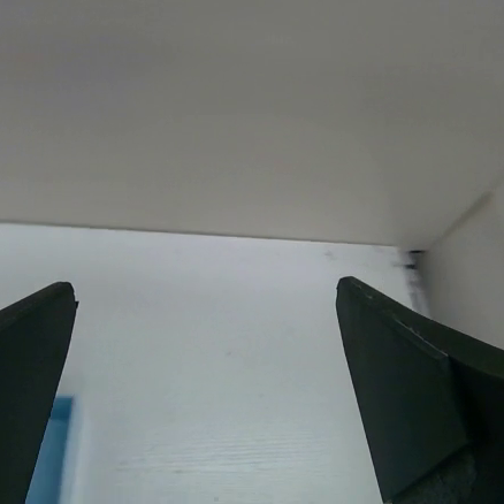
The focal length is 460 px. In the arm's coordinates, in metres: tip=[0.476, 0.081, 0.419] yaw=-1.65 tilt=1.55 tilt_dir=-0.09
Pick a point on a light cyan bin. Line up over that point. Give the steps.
Light cyan bin: pixel (46, 483)
Going straight down, the gripper lands at: (155, 492)
Error right in the picture ≈ -0.105 m
Error up in the picture ≈ 0.003 m
Picture right, in the arm's axes = (cos(yaw), sin(yaw)) = (cos(-1.65), sin(-1.65)) = (-0.079, -0.997)
Picture up, in the arm's axes = (-sin(yaw), cos(yaw)) = (0.997, -0.079)
Move = error right × picture right + error up × picture up = -0.105 × (-0.079, -0.997) + 0.003 × (0.997, -0.079) = (0.011, 0.104) m
New position = tip + move = (0.476, 0.081) + (0.011, 0.104) = (0.487, 0.185) m
Distance to move = √(0.011² + 0.104²) = 0.105 m
Lined up before moving (within 0.02 m)? 0.105 ≥ 0.02, so no
